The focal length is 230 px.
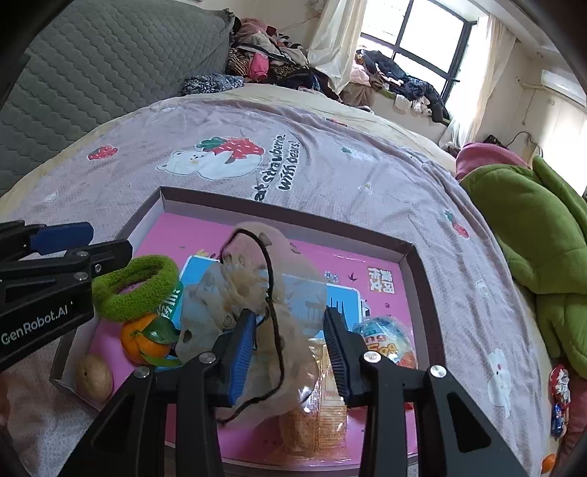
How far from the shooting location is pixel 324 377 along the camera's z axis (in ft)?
0.415

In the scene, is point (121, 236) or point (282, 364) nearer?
point (282, 364)

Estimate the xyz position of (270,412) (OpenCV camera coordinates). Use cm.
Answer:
(-1.1, 7.9, 9.4)

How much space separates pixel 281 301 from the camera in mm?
108

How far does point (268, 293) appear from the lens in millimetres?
109

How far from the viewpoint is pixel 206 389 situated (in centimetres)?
6.1

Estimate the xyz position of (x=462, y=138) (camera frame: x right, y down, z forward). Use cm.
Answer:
(191.1, -132.7, 171.3)

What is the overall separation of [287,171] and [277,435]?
0.329m

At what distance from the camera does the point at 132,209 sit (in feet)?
0.710

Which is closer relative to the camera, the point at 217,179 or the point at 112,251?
the point at 112,251

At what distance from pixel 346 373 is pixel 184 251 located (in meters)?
0.184

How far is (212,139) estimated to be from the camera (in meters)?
0.360

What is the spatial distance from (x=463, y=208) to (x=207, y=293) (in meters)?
0.549

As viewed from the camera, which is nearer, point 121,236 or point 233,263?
point 233,263

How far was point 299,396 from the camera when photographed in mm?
96

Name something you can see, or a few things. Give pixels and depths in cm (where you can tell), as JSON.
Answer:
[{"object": "shallow grey box", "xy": [418, 264], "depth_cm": 22.2}, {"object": "clear snack packet", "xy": [315, 421]}, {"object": "black cord", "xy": [269, 290]}, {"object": "colourful packet", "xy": [388, 341], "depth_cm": 13.1}, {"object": "green blanket", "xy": [531, 235]}, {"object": "walnut", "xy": [93, 378]}]

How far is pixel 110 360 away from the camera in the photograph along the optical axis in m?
0.118

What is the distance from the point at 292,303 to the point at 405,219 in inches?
11.25
